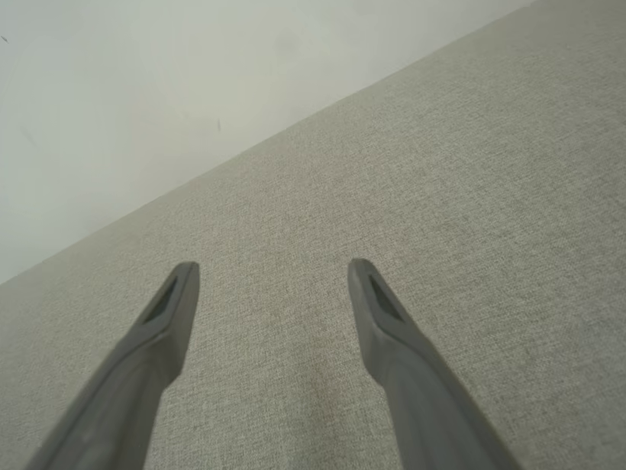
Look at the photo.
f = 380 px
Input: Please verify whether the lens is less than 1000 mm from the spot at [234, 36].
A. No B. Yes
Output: B. Yes
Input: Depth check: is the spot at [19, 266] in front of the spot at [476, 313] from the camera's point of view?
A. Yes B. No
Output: B. No
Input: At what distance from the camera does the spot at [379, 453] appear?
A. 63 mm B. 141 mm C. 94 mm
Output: B. 141 mm
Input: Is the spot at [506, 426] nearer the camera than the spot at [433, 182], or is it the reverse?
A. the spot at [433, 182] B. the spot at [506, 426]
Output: B. the spot at [506, 426]
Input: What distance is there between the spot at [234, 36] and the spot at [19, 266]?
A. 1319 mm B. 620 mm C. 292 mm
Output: B. 620 mm
